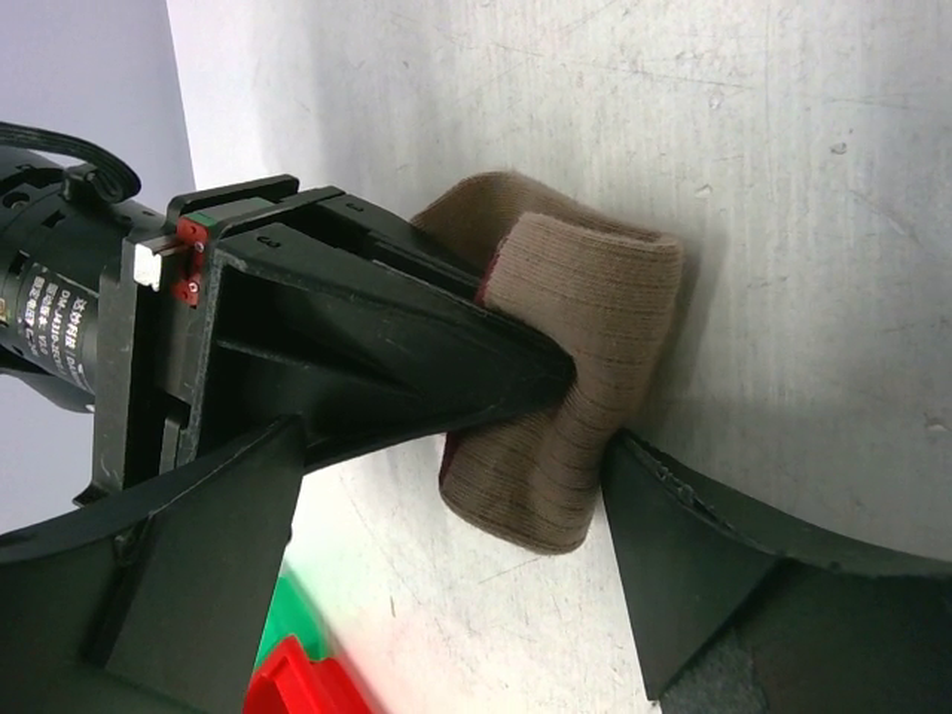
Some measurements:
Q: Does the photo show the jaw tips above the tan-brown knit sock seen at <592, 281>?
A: no
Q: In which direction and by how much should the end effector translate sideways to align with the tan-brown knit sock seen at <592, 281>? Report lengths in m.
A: right: 0.030 m
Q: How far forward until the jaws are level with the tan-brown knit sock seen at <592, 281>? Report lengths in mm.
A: 9 mm
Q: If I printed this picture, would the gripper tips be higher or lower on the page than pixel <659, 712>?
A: higher
